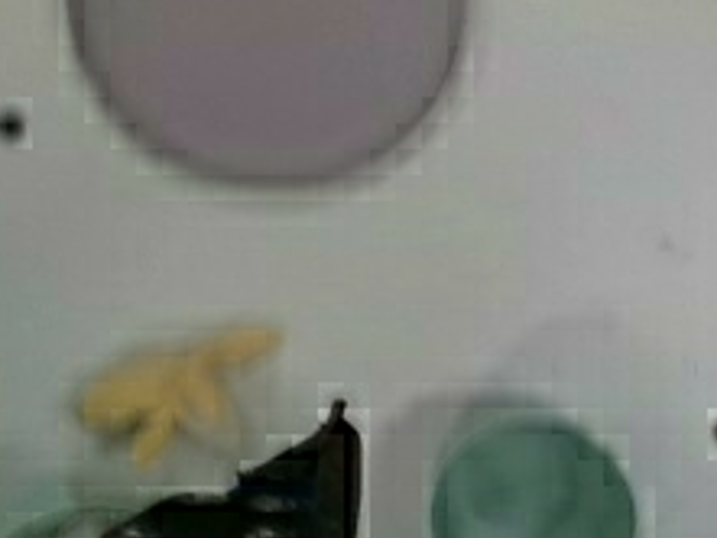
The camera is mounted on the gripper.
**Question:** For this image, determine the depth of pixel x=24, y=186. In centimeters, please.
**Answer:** about 63.1 centimeters

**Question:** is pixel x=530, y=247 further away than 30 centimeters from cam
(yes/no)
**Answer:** yes

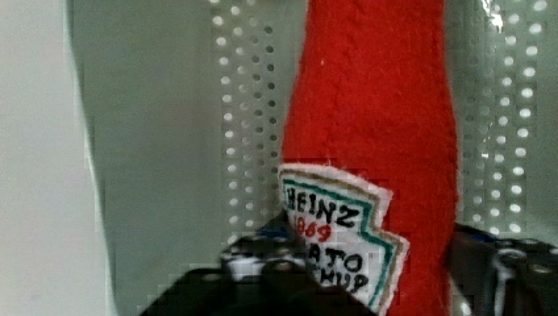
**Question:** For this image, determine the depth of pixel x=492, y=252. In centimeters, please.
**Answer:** about 12.4 centimeters

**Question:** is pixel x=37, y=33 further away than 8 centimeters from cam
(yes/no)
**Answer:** yes

